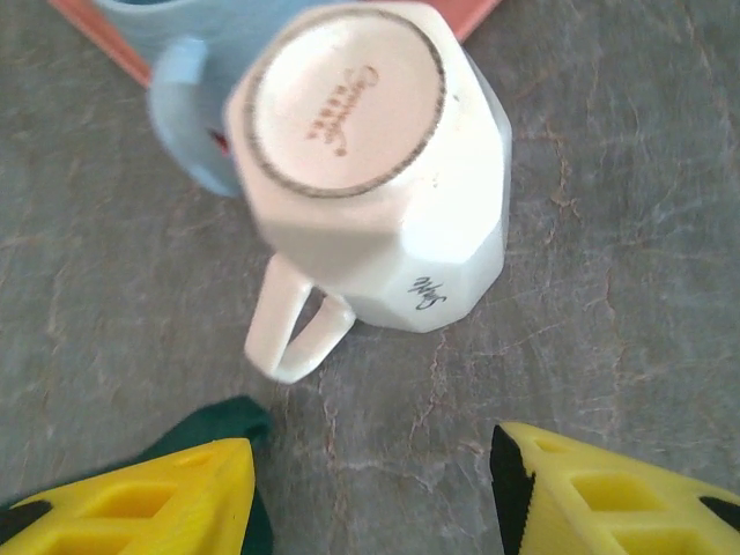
1. Measuring each object's horizontal distance from the right edge of the image, which is farther, the white mug located at [370, 174] or the light blue mug located at [184, 110]?
The light blue mug.
2. Between the white mug located at [370, 174] and the light blue mug located at [184, 110], which would min() with key set to pixel x return, the white mug located at [370, 174] or the light blue mug located at [184, 110]?
The light blue mug.
